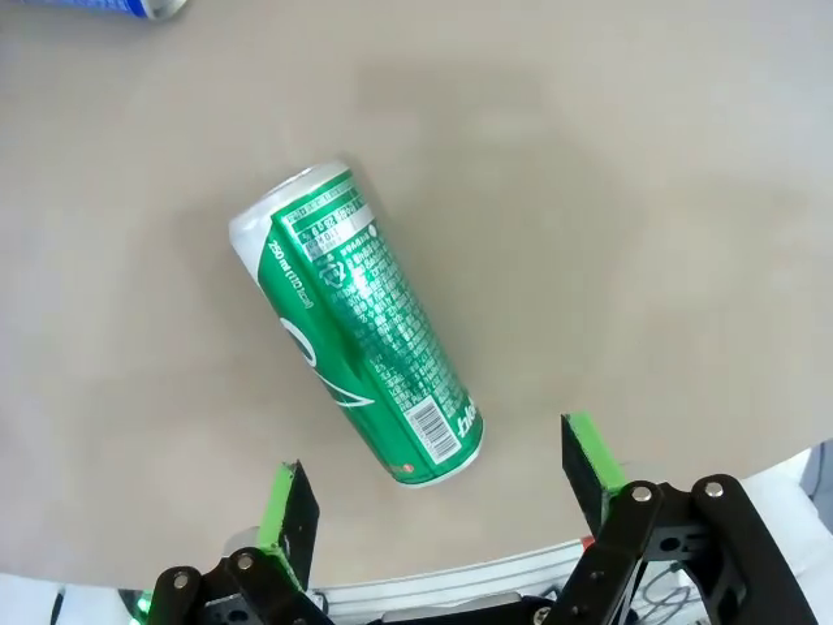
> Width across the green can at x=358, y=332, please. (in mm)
49
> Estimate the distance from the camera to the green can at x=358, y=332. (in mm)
171
